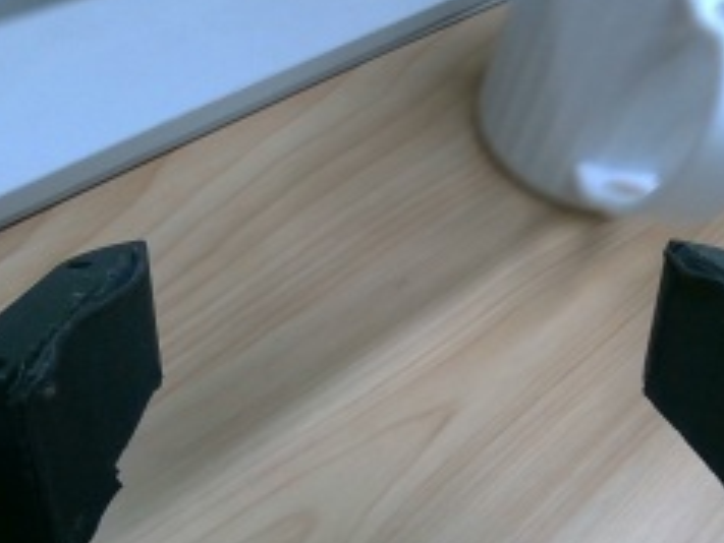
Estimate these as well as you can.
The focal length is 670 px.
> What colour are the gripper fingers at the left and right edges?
Black
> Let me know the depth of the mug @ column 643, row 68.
Roughly 0.180 meters from the viewpoint.
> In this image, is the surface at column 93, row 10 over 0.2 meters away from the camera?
Yes
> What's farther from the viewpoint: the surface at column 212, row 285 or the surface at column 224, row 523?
The more distant is the surface at column 212, row 285.
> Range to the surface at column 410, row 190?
I'd say 0.231 meters.
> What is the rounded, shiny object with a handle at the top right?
A mug
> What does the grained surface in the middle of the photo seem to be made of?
Wood or wood-look laminate
